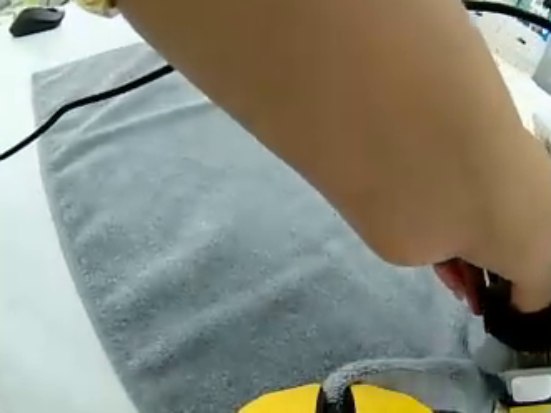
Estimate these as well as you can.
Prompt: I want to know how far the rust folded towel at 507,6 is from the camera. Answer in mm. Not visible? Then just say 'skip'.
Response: skip

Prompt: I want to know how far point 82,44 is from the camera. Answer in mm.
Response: 391 millimeters

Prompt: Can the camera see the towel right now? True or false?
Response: true

